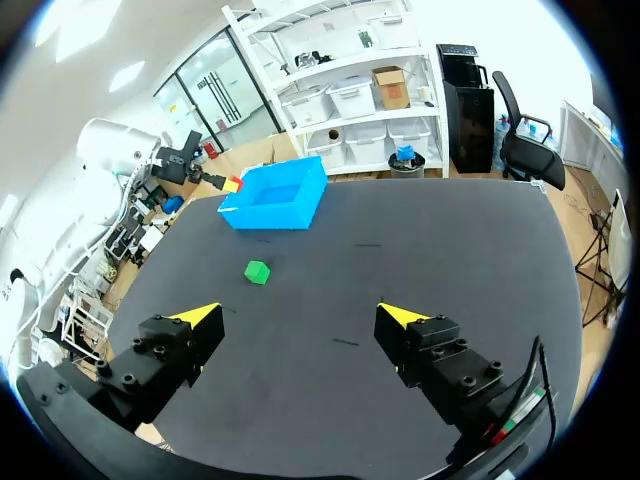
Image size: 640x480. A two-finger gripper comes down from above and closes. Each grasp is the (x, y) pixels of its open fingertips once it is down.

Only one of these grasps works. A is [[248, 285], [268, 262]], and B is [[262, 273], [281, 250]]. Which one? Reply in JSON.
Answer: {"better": "A", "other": "finger_hits_object"}

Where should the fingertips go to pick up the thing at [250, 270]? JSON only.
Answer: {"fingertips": [[242, 279], [280, 269]]}

